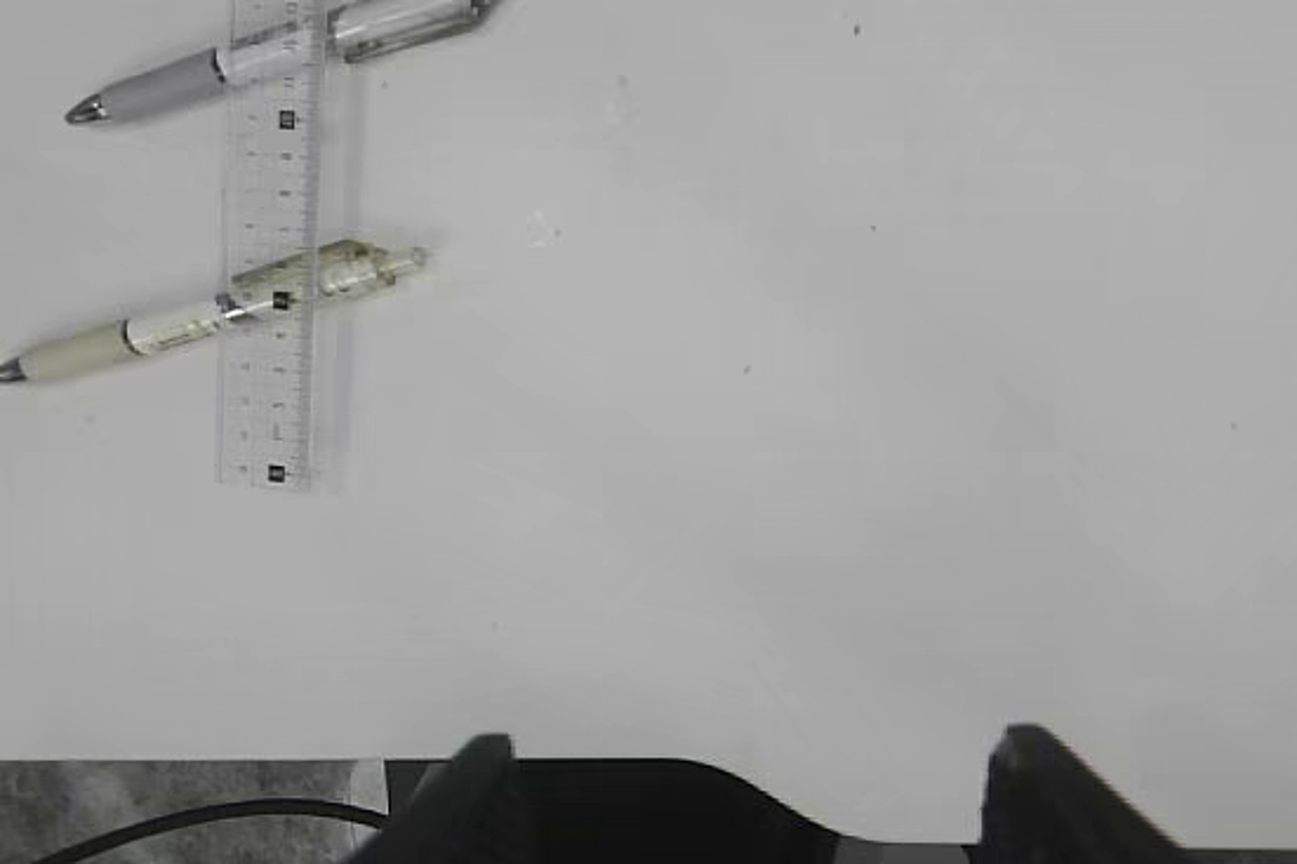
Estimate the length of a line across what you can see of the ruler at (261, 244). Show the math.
Real size ≈ 2.7 cm
Endpoints: (227, 243), (317, 246)
Size in the image = sqrt((317 - 227)^2 + (246 - 243)^2) = 90 px
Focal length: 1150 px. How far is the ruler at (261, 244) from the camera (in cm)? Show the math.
Depth = focal length * real size / size in the image = 1150 * 2.7 / 90 = 34.5 cm
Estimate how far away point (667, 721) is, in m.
0.340
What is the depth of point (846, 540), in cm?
32.2
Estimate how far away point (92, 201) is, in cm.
35.6
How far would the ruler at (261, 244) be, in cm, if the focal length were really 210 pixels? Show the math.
Depth = focal length * real size / size in the image = 210 * 2.7 / 90 = 6.3 cm
